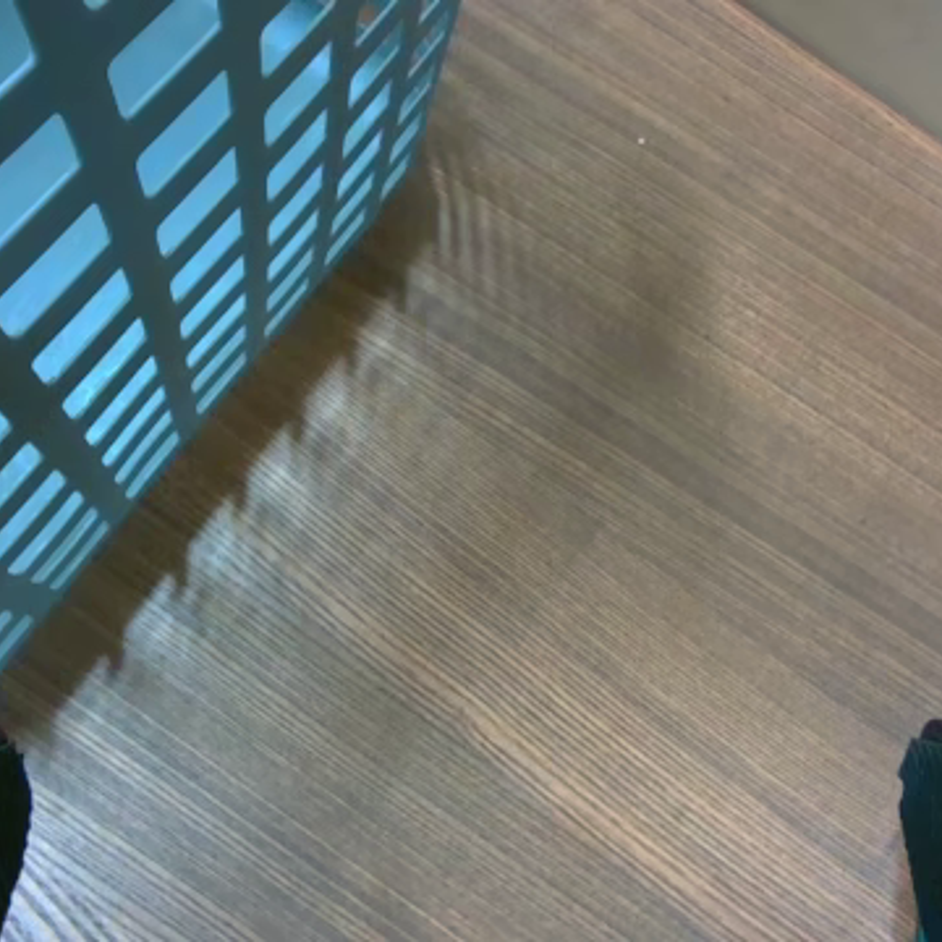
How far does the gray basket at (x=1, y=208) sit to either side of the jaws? Left by 6.9 centimetres.
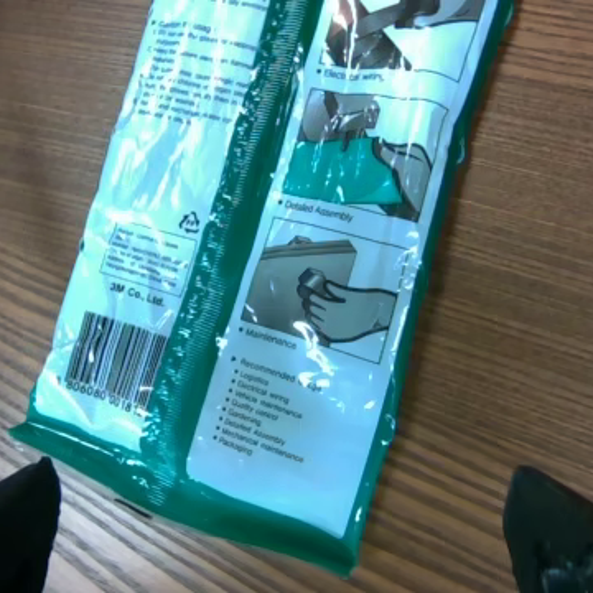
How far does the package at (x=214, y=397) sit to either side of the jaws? Left by 2.4 centimetres.
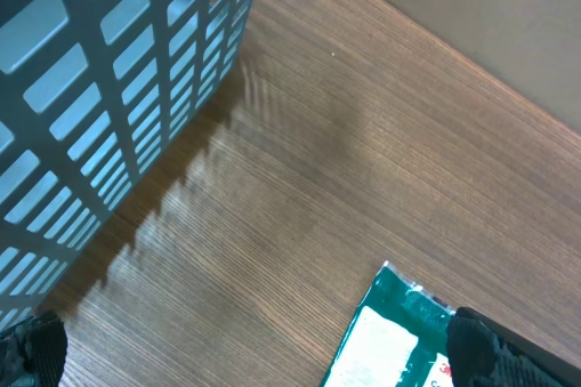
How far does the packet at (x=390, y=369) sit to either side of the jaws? Right by 11.3 centimetres.
